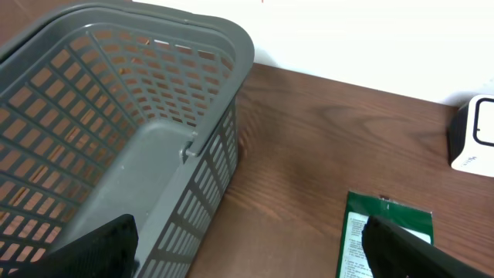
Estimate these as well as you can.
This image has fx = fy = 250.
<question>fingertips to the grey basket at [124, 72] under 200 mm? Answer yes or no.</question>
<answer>No.</answer>
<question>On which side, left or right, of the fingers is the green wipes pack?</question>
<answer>Should be right.</answer>
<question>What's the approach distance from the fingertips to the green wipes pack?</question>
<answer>Close to 252 mm.</answer>
